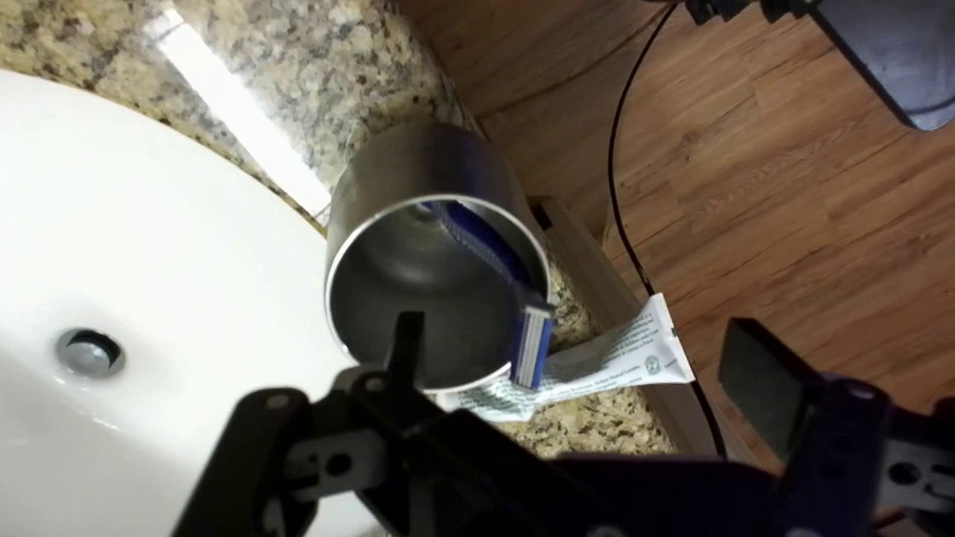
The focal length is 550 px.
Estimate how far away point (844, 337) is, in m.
1.612
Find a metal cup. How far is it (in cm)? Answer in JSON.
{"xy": [399, 269], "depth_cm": 26.7}
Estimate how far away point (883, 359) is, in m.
1.670
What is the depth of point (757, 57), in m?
1.185
